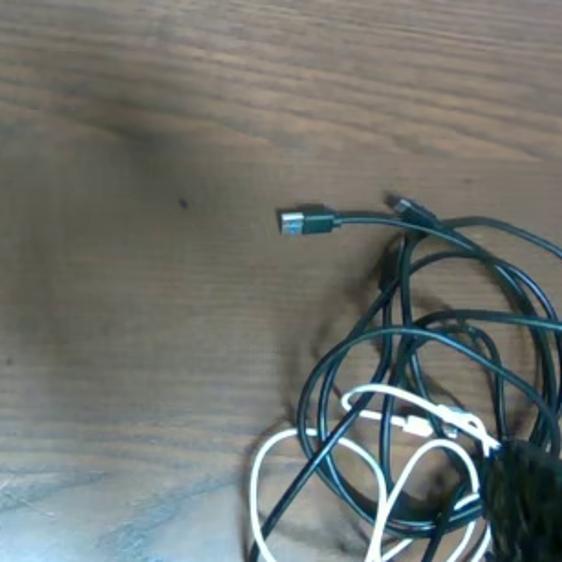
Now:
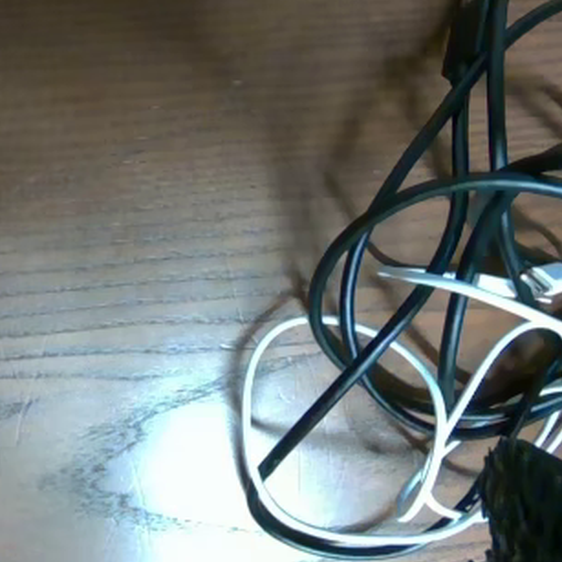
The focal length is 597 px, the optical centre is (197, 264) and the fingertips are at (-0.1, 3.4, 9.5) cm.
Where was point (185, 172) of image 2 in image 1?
[222, 330]
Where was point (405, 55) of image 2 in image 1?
[358, 278]
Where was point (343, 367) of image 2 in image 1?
[315, 455]
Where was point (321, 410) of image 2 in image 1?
[299, 482]
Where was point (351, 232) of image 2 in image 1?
[323, 361]
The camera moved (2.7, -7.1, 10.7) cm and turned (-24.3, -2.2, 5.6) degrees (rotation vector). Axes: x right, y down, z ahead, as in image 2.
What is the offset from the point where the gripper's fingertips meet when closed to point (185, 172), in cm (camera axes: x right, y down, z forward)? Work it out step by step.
Same point in image 1: (222, 330)
Lens distortion: small
With the camera's turn undone = (222, 330) rotated by (24.3, 2.2, -5.6) degrees = (241, 66)
Parallax in y = 66 - 172 = -106 px
Pixels from centre = 66 - 264 = -198 px
Depth = (focal length * move down - pixels from centre * move ahead) / parallax = (597 * (-7.1) - (-198) * 10.7) / (-106) = (-4238.7 - (-2118.6)) / (-106) = -2120.1 / (-106) = 20.0 cm
Right of the camera = (x - centre x) * depth / focal length = (185 - 197) * 20.0 / 597 = -0.4 cm
Down from the camera = (y - centre y) * depth / focal length = (172 - 264) * 20.0 / 597 = -3.1 cm
Offset = (right, down, depth) - fingertips = (-0.4, -3.1, 20.0) - (-0.1, 3.4, 9.5) = (-0.3, -6.5, 10.5) cm
Between the fingers? no
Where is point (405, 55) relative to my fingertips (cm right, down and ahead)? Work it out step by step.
Same point in image 1: (358, 278)
Lens distortion: small
With the camera's turn undone = (358, 278) rotated by (24.3, 2.2, -5.6) degrees = (387, -10)
Parallax in y = -10 - 55 = -65 px
Pixels from centre = -10 - 264 = -274 px
Depth = (focal length * move down - pixels from centre * move ahead) / parallax = (597 * (-7.1) - (-274) * 10.7) / (-65) = (-4238.7 - (-2931.8)) / (-65) = -1306.9 / (-65) = 20.1 cm
Right of the camera = (x - centre x) * depth / focal length = (405 - 197) * 20.1 / 597 = 7.0 cm
Down from the camera = (y - centre y) * depth / focal length = (55 - 264) * 20.1 / 597 = -7.0 cm
Offset = (right, down, depth) - fingertips = (7.0, -7.0, 20.1) - (-0.1, 3.4, 9.5) = (7.1, -10.4, 10.6) cm
Between the fingers? no
